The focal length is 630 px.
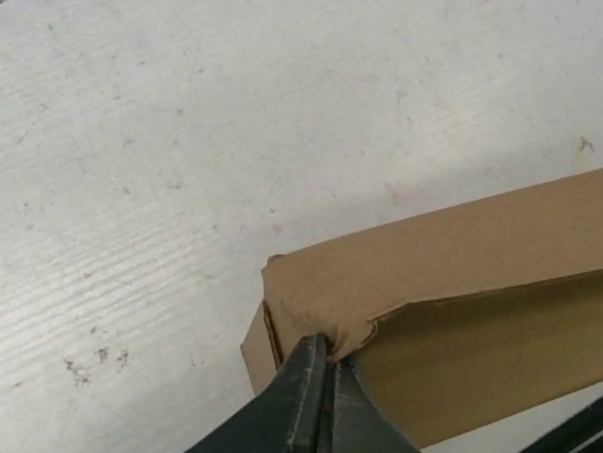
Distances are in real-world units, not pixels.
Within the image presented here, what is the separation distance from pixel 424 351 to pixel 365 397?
0.265 feet

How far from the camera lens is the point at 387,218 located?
0.27 meters

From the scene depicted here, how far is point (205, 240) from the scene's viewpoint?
0.844 feet

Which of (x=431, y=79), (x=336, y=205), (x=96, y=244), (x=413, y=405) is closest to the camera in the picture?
(x=413, y=405)

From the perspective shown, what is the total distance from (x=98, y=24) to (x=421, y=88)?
0.458ft

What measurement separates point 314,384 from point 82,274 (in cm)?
16.2

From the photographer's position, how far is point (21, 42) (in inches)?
10.34

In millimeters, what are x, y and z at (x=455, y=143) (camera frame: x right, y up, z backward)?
(70, 38, -287)

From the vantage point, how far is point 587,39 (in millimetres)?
313

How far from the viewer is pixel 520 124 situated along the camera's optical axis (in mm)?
295

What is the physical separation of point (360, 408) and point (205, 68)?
206 millimetres

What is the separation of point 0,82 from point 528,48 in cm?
23.3

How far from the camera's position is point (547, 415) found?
0.876 ft

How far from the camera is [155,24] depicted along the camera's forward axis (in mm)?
274

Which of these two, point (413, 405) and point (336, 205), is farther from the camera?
point (336, 205)

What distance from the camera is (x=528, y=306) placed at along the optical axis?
0.19 metres

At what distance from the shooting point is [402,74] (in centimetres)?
28.9

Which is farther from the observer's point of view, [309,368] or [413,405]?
[413,405]

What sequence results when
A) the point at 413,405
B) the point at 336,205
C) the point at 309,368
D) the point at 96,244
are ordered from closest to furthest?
the point at 309,368 < the point at 413,405 < the point at 96,244 < the point at 336,205

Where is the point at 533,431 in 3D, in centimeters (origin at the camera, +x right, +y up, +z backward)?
(10.2, -9.0, -26.4)

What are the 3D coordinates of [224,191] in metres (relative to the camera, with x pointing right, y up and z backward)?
(-0.031, 0.014, -0.263)

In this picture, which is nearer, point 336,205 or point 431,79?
point 336,205

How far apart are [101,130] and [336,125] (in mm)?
96
